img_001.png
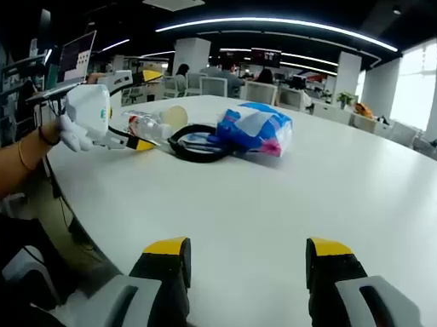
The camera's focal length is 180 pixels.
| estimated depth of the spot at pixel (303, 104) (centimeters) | 275.3 |
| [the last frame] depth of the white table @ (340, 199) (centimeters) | 23.1 |
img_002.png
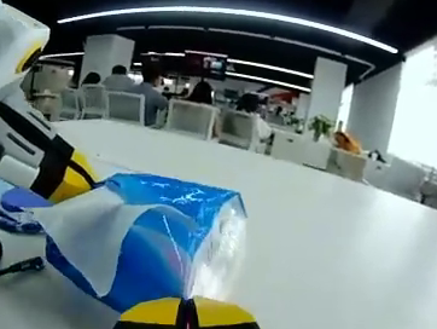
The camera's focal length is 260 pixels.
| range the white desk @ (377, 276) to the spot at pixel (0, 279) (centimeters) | 42.4 |
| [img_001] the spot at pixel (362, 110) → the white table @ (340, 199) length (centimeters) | 364.2 |
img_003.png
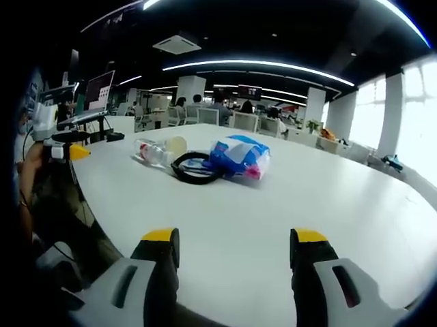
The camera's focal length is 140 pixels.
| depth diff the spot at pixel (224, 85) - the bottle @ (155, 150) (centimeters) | 461.5 |
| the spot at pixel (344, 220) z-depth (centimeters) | 22.6 |
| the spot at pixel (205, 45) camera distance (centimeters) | 299.0 |
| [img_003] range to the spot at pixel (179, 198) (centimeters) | 24.7 |
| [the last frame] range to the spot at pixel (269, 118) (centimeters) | 294.3 |
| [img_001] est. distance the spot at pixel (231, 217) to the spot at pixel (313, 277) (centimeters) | 13.0 |
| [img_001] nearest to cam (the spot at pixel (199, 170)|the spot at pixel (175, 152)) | spot at pixel (199, 170) |
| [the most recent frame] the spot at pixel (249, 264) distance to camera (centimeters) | 14.4 |
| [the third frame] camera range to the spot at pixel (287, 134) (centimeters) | 316.2 |
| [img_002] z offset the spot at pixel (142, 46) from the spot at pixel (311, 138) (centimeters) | 193.8 |
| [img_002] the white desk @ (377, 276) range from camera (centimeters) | 27.4 |
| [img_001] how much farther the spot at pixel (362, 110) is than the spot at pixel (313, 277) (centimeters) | 249.0 |
